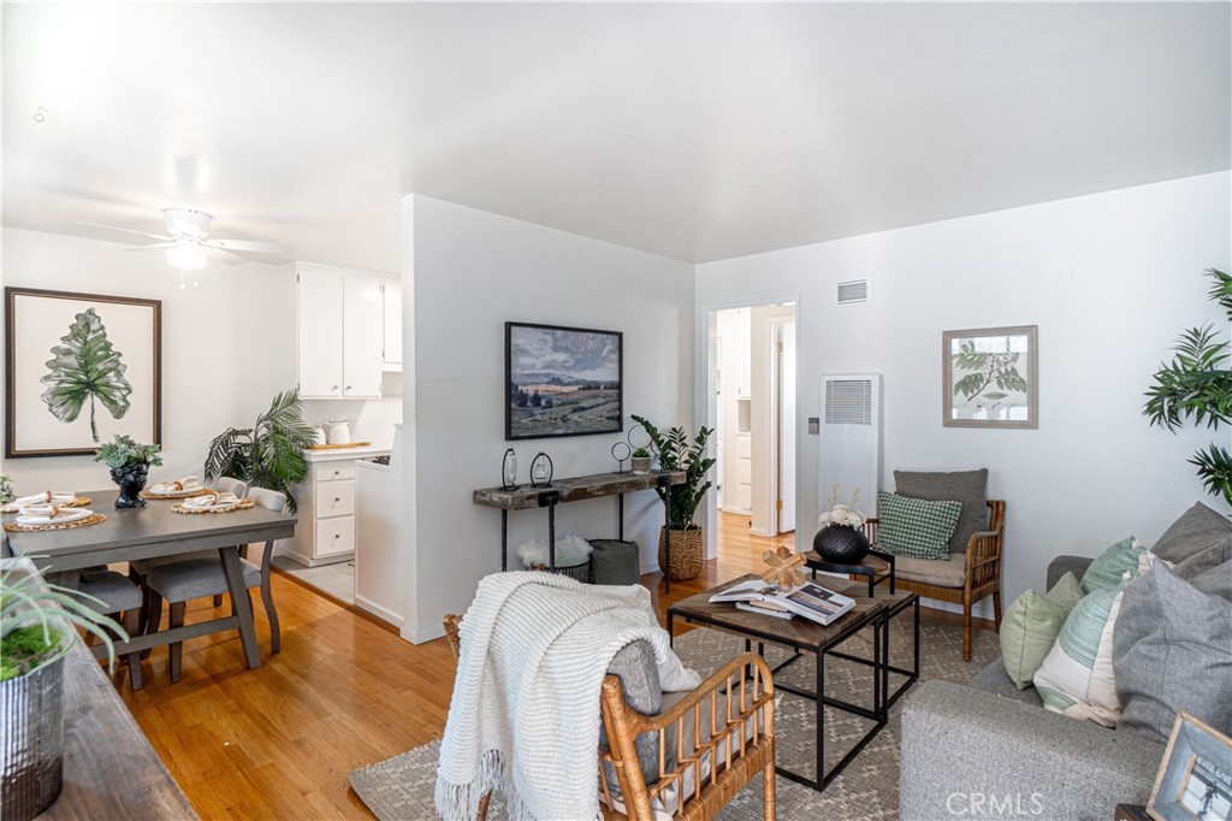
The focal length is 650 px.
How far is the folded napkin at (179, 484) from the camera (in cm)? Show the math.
Edges: (148, 490), (203, 484)
Actual size: about 34.3 cm
Size in pixels = sqrt((203 - 148)^2 + (490 - 484)^2) = 55 px
Distance = focal length * actual size / size in pixels = 650 * 34.3 / 55 = 405.4 cm
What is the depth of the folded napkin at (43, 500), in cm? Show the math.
Edges: (10, 504), (76, 501)
Actual size: about 35.0 cm
Size in pixels = sqrt((76 - 10)^2 + (504 - 501)^2) = 66 px
Distance = focal length * actual size / size in pixels = 650 * 35.0 / 66 = 344.7 cm
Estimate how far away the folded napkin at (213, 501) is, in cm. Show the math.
Edges: (180, 506), (240, 500)
Actual size: about 32.1 cm
Size in pixels = sqrt((240 - 180)^2 + (506 - 500)^2) = 60 px
Distance = focal length * actual size / size in pixels = 650 * 32.1 / 60 = 347.8 cm
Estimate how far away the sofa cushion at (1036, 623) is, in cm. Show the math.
Edges: (1070, 571), (1009, 677)
Actual size: about 38.7 cm
Size in pixels = sqrt((1070 - 1009)^2 + (677 - 571)^2) = 122 px
Distance = focal length * actual size / size in pixels = 650 * 38.7 / 122 = 206.2 cm
